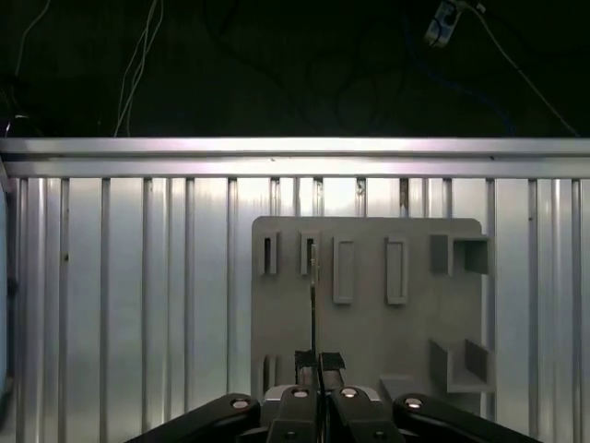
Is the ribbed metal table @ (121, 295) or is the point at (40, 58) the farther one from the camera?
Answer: The point at (40, 58)
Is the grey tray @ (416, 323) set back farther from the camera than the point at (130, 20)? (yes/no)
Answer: No
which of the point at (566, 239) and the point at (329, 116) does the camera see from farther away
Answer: The point at (329, 116)
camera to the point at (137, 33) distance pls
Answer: 118.5 centimetres
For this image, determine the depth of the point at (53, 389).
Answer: 33.9 centimetres
